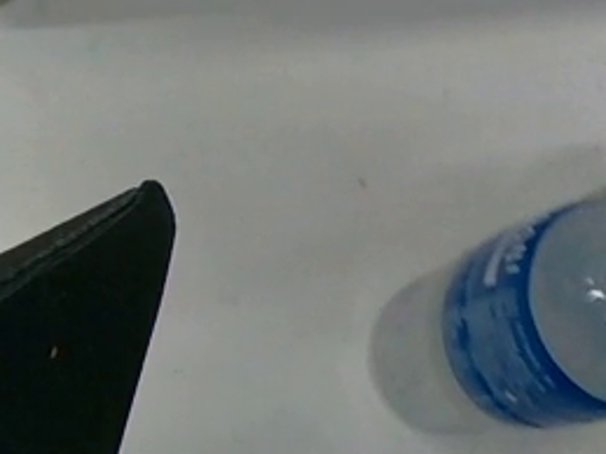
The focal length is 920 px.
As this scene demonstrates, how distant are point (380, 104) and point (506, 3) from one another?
0.09 meters

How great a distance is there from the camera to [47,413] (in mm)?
118

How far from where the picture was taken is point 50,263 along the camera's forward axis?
0.12m

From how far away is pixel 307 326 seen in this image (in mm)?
397

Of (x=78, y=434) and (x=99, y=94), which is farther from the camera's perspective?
(x=99, y=94)

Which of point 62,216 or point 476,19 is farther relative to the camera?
point 476,19

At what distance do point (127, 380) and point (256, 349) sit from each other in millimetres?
251

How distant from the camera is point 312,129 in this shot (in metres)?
0.42

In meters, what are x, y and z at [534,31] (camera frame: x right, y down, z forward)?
(0.118, -0.099, 0.450)

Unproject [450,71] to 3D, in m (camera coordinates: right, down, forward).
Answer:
(0.071, -0.075, 0.436)

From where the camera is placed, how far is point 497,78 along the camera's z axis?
44.0 cm

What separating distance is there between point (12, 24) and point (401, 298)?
202 millimetres

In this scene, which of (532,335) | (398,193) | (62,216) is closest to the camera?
(532,335)

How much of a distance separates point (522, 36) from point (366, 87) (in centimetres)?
9.0

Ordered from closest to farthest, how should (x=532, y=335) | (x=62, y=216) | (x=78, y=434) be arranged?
(x=78, y=434)
(x=532, y=335)
(x=62, y=216)

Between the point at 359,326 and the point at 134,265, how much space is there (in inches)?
10.48

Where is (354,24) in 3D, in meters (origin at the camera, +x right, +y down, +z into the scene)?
(0.024, -0.096, 0.432)

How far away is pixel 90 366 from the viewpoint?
0.420 feet

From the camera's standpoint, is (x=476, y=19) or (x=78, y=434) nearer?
(x=78, y=434)

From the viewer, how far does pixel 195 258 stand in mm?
394

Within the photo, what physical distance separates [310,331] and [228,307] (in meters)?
0.04

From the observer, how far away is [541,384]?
254 millimetres

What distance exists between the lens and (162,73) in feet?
1.34
